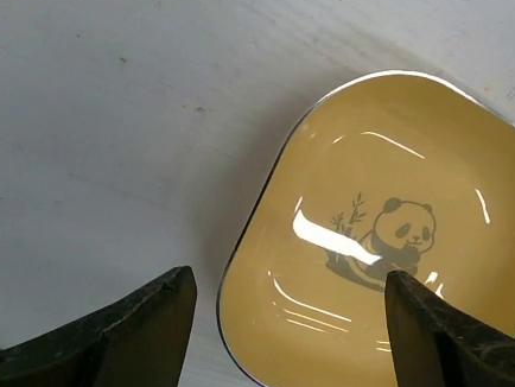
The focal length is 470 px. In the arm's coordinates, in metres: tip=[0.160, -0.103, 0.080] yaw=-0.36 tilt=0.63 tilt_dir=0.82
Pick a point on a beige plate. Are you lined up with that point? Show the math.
Beige plate: pixel (399, 175)
Going straight down, the gripper lands at: (255, 219)
Offset right in the picture ≈ 0.067 m
Offset up in the picture ≈ 0.017 m
Picture right, in the arm's axes = (cos(yaw), sin(yaw)) = (cos(-0.36), sin(-0.36)) = (0.936, -0.352)
Picture up, in the arm's axes = (-sin(yaw), cos(yaw)) = (0.352, 0.936)
Move = offset right · picture right + offset up · picture up = 0.067 · (0.936, -0.352) + 0.017 · (0.352, 0.936) = (0.069, -0.008) m
Target = tip + move = (0.160, -0.103) + (0.069, -0.008) = (0.229, -0.111) m
Distance to move = √(0.069² + (-0.008)²) = 0.069 m
Lined up (within 0.02 m)? 0.069 ≥ 0.02, so no
